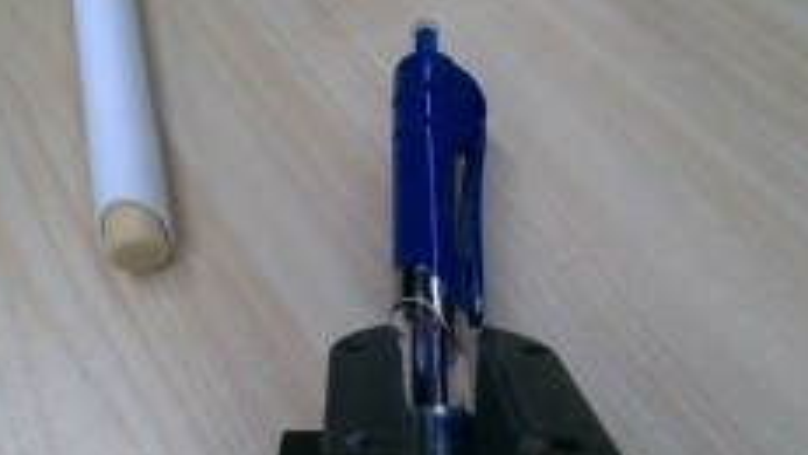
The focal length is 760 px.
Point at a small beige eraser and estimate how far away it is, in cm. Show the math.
Position in the image: (134, 236)
Endpoints: (127, 200), (145, 271)
Apparent size = √((145 − 127)² + (271 − 200)²) = 73 px
True size ≈ 1.2 cm
Depth = focal length × true size / apparent size = 760 × 1.2 / 73 = 12.5 cm
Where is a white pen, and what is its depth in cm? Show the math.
Position in the image: (127, 169)
Endpoints: (86, 95), (145, 86)
Apparent size = √((145 − 86)² + (95 − 86)²) = 60 px
True size ≈ 1.1 cm
Depth = focal length × true size / apparent size = 760 × 1.1 / 60 = 13.9 cm
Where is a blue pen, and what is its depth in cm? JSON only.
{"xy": [438, 96], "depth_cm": 11.6}
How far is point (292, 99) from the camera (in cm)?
15.2
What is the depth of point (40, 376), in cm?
12.8
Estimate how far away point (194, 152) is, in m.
0.147
